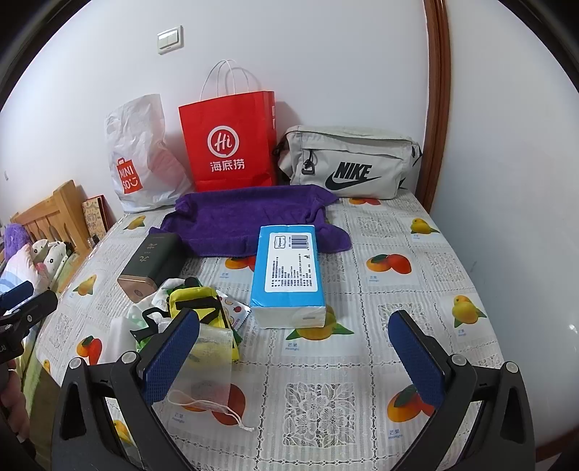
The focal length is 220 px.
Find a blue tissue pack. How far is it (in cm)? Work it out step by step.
Location: (286, 288)
Opposite edges: (253, 277), (320, 276)
Apparent span = √((320 - 253)² + (277 - 276)²) = 67 px
True span ≈ 8.6 cm
Depth = focal length × true span / apparent span = 220 × 8.6 / 67 = 28.2 cm
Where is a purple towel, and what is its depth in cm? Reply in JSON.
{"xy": [216, 223], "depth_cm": 48.0}
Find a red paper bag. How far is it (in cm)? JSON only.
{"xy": [230, 133], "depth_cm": 48.0}
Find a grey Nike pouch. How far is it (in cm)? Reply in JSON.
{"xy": [360, 162], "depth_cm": 50.2}
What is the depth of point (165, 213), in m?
0.538
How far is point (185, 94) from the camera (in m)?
0.502
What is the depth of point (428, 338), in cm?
7.5
